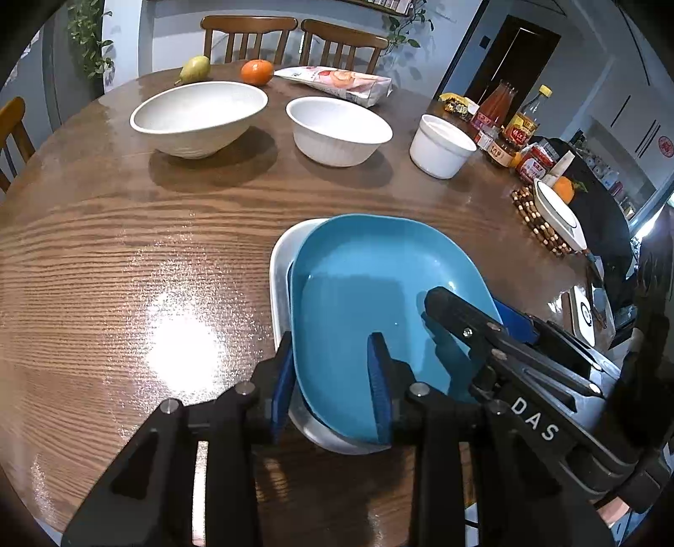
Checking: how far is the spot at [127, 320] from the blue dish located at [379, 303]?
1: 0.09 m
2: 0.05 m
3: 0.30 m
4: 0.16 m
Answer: 4
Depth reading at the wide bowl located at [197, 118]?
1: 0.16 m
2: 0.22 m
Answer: 2
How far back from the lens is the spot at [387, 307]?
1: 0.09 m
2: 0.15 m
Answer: 2
